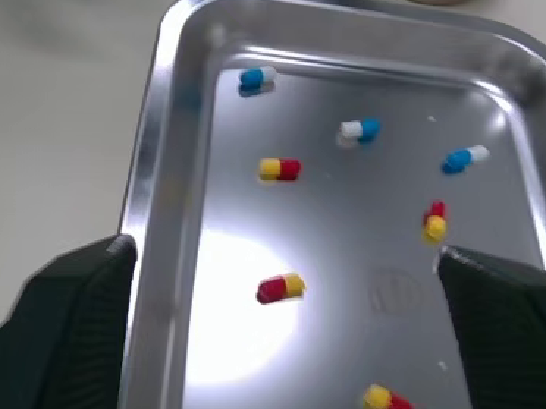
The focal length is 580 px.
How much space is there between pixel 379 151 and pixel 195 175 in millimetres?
90

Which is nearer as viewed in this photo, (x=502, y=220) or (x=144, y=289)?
(x=144, y=289)

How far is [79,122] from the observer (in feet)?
0.848

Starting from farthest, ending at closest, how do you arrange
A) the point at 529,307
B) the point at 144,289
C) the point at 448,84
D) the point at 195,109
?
1. the point at 448,84
2. the point at 195,109
3. the point at 144,289
4. the point at 529,307

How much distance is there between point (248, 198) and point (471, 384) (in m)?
0.167

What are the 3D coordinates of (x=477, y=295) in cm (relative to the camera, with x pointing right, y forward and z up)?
(3.2, 9.1, -1.4)

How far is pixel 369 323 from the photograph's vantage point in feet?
0.753

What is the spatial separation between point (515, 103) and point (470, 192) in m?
0.069

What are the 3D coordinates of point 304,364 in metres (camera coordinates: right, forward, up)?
(0.012, 0.215, -0.060)

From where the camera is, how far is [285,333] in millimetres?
220

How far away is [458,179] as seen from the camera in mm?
277

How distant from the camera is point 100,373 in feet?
0.250

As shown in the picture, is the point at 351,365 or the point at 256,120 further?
the point at 256,120

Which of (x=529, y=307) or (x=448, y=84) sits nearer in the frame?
(x=529, y=307)

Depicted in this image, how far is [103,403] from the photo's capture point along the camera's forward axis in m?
0.077

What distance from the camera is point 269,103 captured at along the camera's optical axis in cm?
28.3

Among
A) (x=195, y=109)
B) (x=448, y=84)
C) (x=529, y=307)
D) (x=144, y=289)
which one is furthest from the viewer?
(x=448, y=84)

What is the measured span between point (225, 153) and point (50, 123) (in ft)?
0.263

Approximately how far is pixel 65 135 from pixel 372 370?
16.5cm

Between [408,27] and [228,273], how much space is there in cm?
16.2

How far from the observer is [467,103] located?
0.306 metres

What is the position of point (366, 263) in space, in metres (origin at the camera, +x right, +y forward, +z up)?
(0.039, 0.244, -0.025)

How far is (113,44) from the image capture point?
0.945ft
